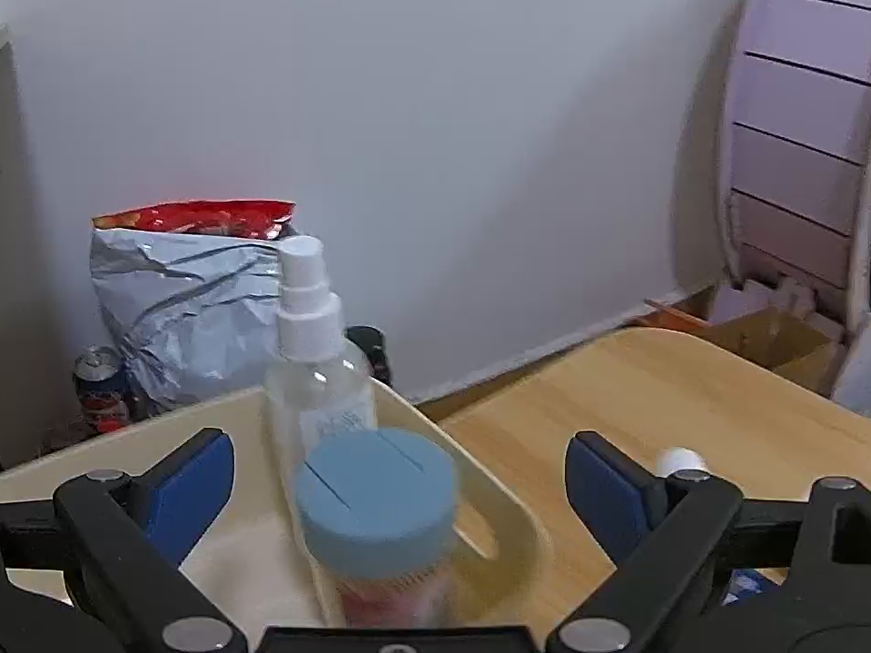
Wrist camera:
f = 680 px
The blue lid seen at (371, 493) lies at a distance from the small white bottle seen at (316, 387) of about 0.04 metres.
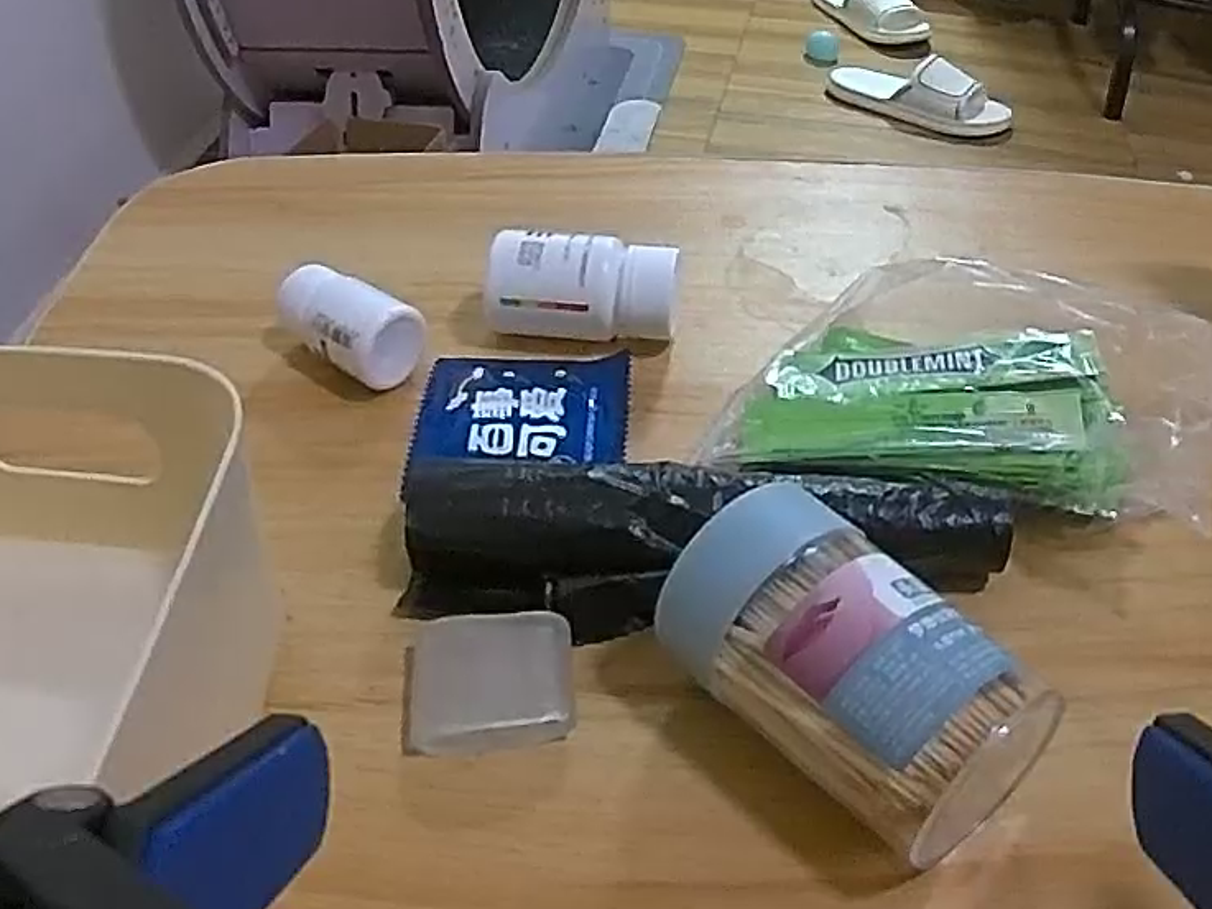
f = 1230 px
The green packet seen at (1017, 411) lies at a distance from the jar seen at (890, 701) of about 0.12 metres.
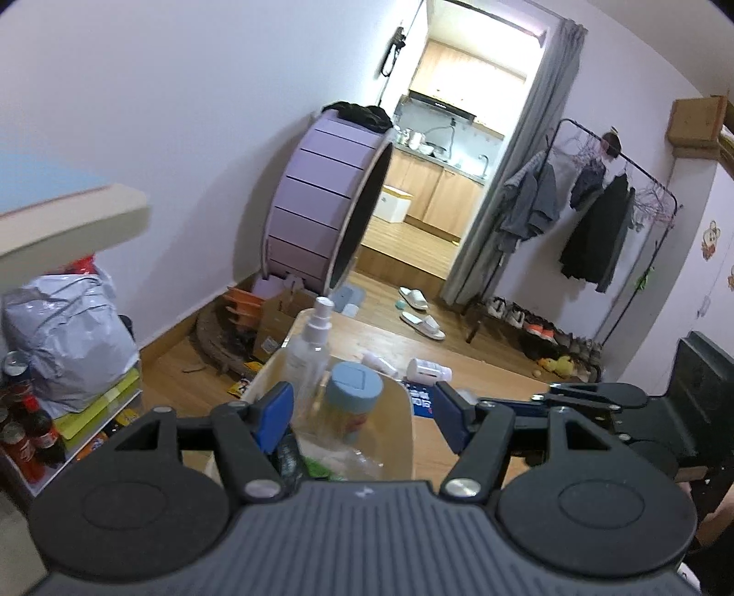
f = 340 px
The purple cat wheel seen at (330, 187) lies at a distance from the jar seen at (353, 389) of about 0.94 metres.
